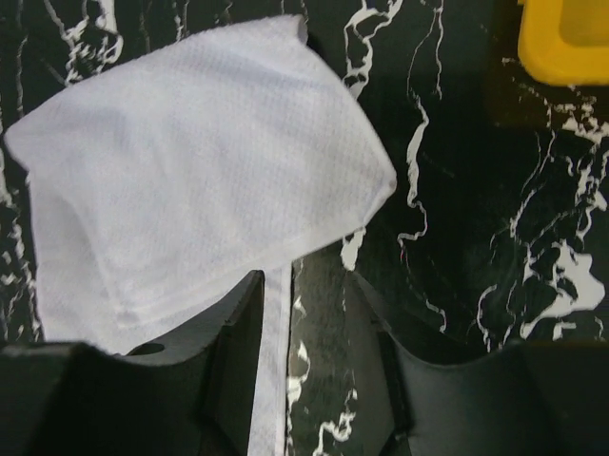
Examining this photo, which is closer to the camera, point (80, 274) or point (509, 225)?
point (509, 225)

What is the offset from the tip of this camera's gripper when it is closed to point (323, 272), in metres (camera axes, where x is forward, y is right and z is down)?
(0.098, 0.011, 0.007)

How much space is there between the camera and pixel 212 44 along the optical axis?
24.4 centimetres

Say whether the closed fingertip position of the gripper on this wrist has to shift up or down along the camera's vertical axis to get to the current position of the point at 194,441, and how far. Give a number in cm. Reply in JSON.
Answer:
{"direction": "down", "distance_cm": 1.8}

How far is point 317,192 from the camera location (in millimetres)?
242

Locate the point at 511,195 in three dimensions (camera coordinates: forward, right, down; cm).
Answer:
(20.8, 11.4, -2.1)

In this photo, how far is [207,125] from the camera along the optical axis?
0.259 m

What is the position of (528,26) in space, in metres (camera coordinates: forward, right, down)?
(0.144, 0.086, -0.081)

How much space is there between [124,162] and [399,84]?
209 mm

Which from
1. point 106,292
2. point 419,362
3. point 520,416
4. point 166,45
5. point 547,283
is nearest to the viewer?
point 520,416

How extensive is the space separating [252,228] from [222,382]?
0.187m

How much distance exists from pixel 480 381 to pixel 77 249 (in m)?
0.344

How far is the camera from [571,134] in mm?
196

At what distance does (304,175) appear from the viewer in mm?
243

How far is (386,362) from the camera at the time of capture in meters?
0.073

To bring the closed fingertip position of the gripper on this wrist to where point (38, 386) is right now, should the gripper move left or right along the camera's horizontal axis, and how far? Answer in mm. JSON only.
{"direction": "left", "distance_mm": 22}

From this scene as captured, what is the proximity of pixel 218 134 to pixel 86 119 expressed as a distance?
11.9 centimetres

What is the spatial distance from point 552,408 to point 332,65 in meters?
0.231

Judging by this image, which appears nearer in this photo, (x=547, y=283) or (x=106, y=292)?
(x=547, y=283)

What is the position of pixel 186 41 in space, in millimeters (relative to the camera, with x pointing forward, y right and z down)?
(246, -81, -127)

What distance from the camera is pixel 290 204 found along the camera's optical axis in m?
0.248

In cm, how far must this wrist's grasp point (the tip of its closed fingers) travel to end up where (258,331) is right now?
2.8

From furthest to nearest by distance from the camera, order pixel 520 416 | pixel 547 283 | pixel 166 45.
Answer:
1. pixel 166 45
2. pixel 547 283
3. pixel 520 416

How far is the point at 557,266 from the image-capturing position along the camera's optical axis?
0.205 meters

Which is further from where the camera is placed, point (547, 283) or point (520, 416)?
point (547, 283)

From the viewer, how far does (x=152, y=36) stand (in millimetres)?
265
